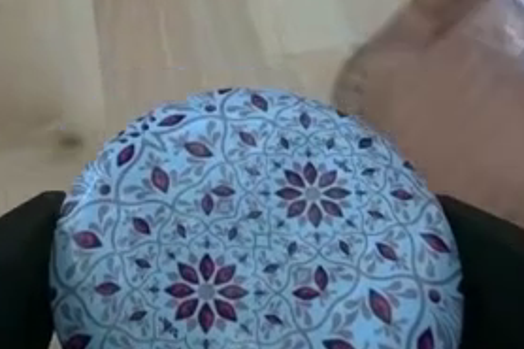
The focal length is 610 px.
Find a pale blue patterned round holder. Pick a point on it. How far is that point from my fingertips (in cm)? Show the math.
Where the fingertips would meet: at (248, 219), depth ≈ 11.0 cm
Pale blue patterned round holder: at (259, 302), depth ≈ 8.1 cm
Ahead = object depth − fingertip depth = 8.1 − 11.0 = -2.9 cm
Right of the fingertips ≈ -0.1 cm
Down from the fingertips ≈ 0.6 cm
Total distance = √(ahead² + right² + down²) = √((-2.9)² + (-0.1)² + 0.6²) = 3.0 cm
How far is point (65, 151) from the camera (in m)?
0.146
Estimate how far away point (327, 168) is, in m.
0.093
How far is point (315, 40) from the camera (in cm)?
17.0
